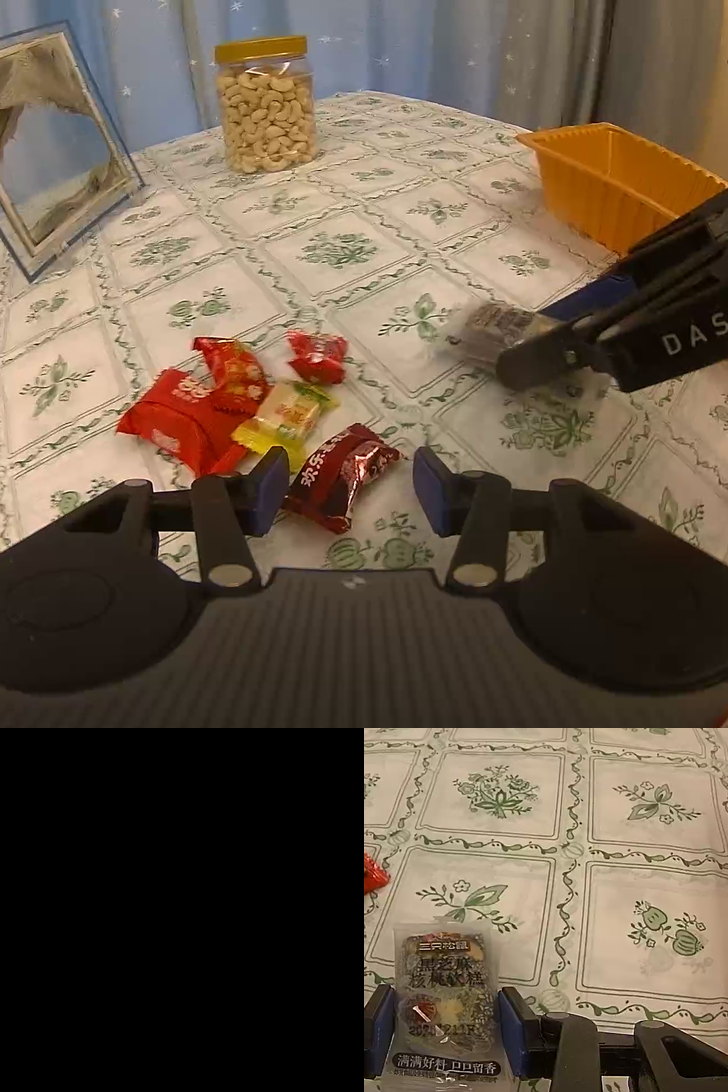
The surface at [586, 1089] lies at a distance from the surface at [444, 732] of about 29 centimetres.
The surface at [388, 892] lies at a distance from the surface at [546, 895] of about 8 centimetres.
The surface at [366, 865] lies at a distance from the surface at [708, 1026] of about 19 centimetres.
